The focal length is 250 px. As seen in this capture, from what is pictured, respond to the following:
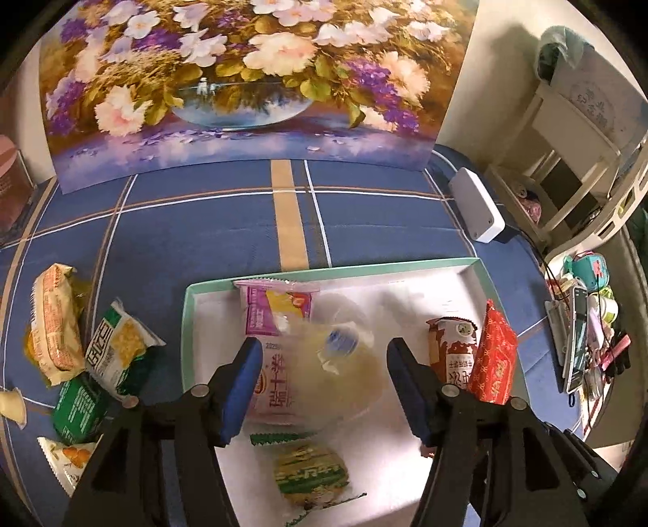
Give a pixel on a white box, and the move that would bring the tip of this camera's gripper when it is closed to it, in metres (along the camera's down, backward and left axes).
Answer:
[478, 207], offset (-0.133, -0.155, -0.216)

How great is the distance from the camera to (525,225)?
388 millimetres

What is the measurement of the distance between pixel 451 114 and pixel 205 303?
520 millimetres

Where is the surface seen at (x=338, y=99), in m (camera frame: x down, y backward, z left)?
(-0.216, -0.244, -0.019)

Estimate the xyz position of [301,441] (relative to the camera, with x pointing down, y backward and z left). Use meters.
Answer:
(0.108, -0.139, 0.014)

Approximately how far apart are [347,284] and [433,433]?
16.0cm

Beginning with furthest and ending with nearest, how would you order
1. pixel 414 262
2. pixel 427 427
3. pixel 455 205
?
1. pixel 455 205
2. pixel 414 262
3. pixel 427 427

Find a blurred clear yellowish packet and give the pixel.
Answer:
(340, 365)

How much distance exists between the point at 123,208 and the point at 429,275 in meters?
0.358

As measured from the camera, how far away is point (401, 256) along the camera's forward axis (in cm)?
25.7

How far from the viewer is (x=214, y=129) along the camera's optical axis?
0.785ft

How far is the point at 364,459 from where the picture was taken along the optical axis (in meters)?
0.152

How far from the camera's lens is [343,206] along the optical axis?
274mm

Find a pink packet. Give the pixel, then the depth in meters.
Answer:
(276,308), 0.161 meters

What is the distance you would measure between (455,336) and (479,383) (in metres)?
0.069

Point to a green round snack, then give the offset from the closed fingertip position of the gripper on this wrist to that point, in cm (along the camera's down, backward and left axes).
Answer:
(312, 474), offset (9.1, 0.8, 0.6)

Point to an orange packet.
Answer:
(55, 324)

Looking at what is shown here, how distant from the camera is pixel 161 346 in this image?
16.5 cm

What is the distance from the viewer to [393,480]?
14.5 centimetres

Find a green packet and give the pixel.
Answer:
(79, 410)

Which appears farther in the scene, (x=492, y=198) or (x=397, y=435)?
(x=492, y=198)

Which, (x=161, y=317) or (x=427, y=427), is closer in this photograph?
(x=427, y=427)

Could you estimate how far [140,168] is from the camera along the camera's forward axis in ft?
0.790
